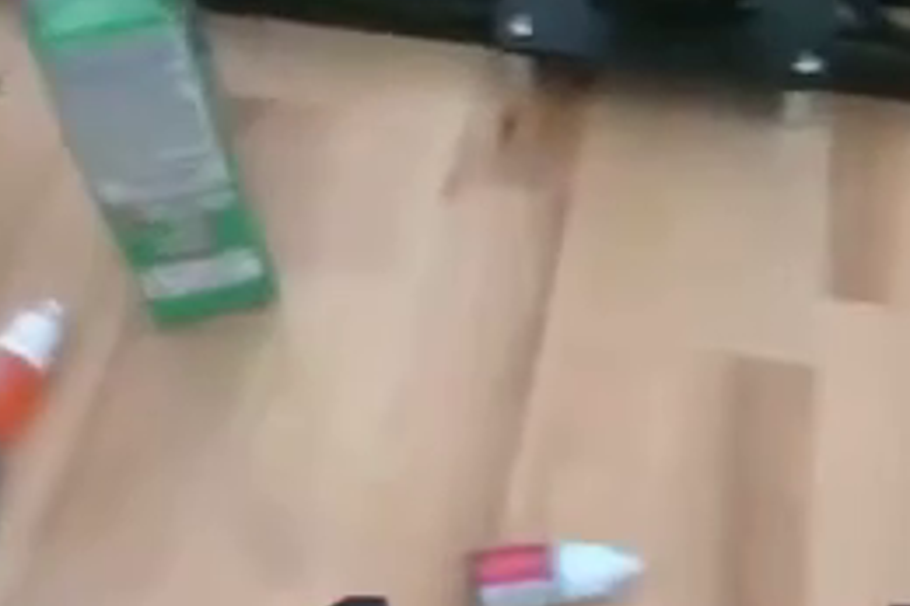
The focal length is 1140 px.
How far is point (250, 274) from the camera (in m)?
0.37
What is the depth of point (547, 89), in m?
0.44
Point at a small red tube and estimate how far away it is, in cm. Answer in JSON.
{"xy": [558, 572], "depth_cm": 32.0}
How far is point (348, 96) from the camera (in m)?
0.43
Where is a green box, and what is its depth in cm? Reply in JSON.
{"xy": [141, 127], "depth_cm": 30.6}
